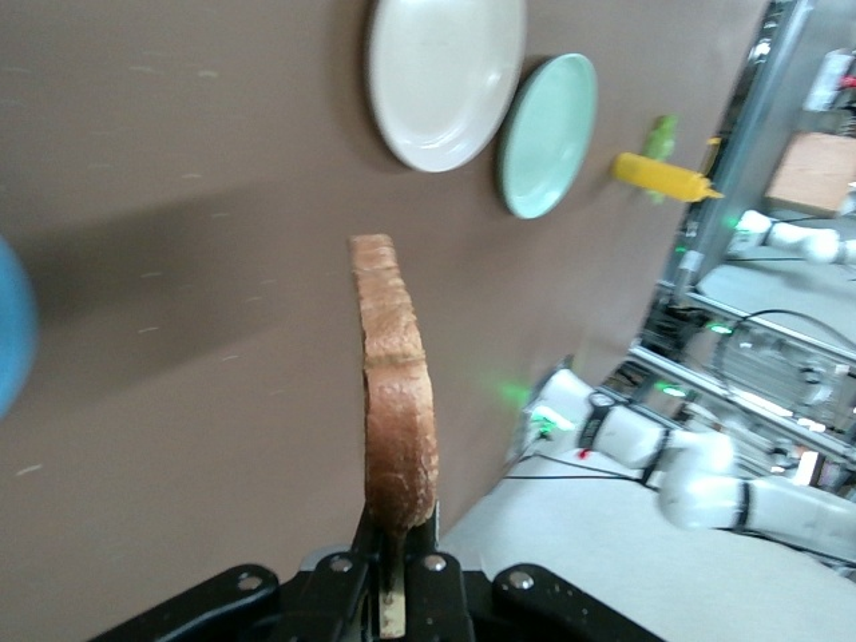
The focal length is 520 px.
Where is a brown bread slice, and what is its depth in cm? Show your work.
Position in the image: (396, 401)
Opposite edges: (365, 387), (431, 383)
Span in the image = sqrt((431 - 365)^2 + (387 - 383)^2) = 66 px
Actual span: about 1.7 cm
Distance from the camera = focal length * actual span / span in the image = 520 * 1.7 / 66 = 13.4 cm
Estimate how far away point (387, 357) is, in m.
0.14
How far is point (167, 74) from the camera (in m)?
0.30
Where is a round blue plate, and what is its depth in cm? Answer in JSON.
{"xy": [12, 335], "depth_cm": 27.9}
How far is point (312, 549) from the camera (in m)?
0.67
